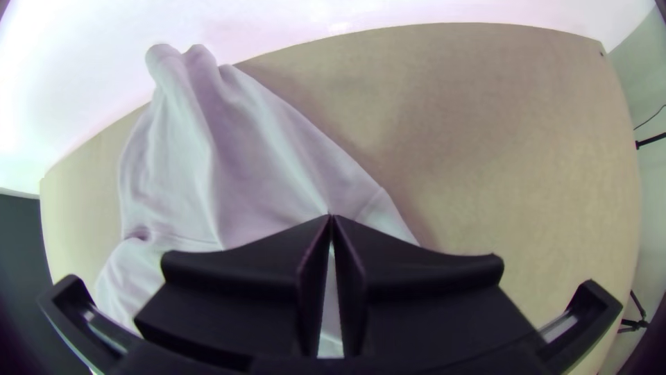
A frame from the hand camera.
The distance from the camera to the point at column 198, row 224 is 13.1 centimeters.
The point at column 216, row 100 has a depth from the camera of 13.0 centimeters.
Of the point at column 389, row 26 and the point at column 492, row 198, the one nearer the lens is the point at column 492, row 198.
